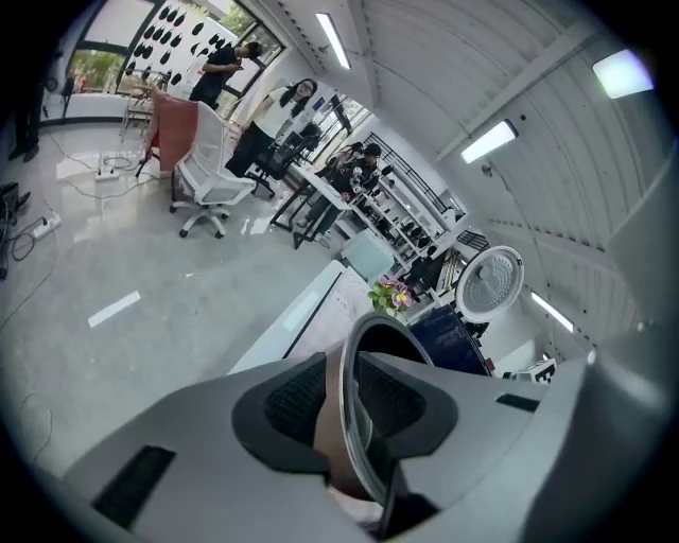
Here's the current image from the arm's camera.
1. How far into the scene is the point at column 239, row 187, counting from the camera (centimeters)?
That's 97cm.
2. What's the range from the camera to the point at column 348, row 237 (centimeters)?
Roughly 369cm.
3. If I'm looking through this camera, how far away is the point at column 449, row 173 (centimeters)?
Around 279cm.
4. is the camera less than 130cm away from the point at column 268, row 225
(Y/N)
N
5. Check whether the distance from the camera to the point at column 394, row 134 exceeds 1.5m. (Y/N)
Y
